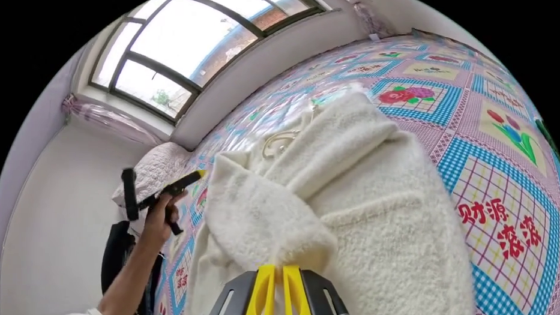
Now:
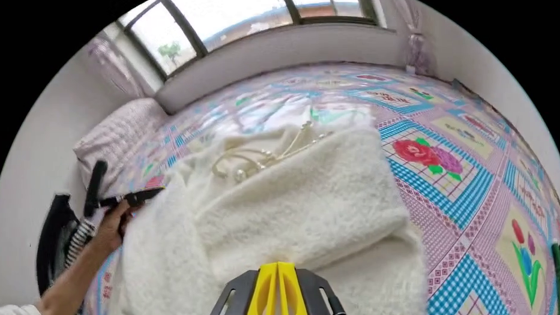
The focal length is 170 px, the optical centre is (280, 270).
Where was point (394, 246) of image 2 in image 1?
[396, 142]
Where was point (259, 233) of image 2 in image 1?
[310, 164]
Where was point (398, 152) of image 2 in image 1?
[383, 101]
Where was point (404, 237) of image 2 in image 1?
[399, 135]
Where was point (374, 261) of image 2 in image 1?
[387, 152]
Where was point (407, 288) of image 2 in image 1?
[412, 156]
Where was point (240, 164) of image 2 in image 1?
[280, 144]
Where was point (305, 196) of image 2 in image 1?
[330, 137]
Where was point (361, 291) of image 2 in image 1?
[385, 167]
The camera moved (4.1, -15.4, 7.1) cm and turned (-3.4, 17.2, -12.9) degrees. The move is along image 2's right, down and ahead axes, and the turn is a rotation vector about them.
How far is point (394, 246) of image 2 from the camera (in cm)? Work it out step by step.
Match in image 1: (396, 142)
Lens distortion: too large to triangulate
Estimated depth: about 16.4 cm
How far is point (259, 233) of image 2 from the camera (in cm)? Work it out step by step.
Match in image 1: (310, 164)
Lens distortion: too large to triangulate
Estimated depth: about 19.6 cm
